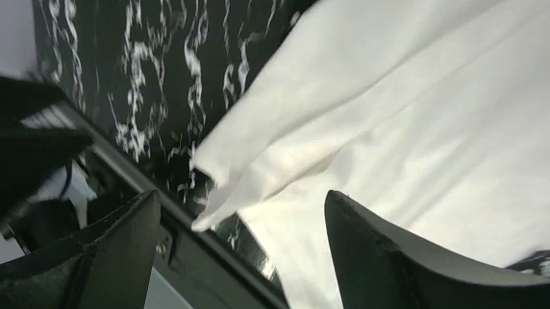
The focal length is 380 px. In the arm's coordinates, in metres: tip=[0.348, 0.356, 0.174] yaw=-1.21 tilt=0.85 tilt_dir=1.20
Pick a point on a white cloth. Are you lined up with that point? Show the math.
White cloth: at (401, 98)
Going straight down, the gripper lands at: (381, 122)
Offset right in the image ≈ 0.011 m
Offset up in the image ≈ 0.018 m
Image right, in the arm's axes = (cos(yaw), sin(yaw)) = (cos(-1.21), sin(-1.21)) = (0.353, -0.936)
Image up, in the arm's axes = (-sin(yaw), cos(yaw)) = (0.936, 0.353)
Move = offset right × image right + offset up × image up = 0.011 × (0.353, -0.936) + 0.018 × (0.936, 0.353) = (0.021, -0.004) m
Target = tip + move = (0.348, 0.356) + (0.021, -0.004) = (0.369, 0.352) m
Length of the move = √(0.021² + (-0.004)²) = 0.021 m
Lined up (within 0.02 m)? 0.021 ≥ 0.02, so no
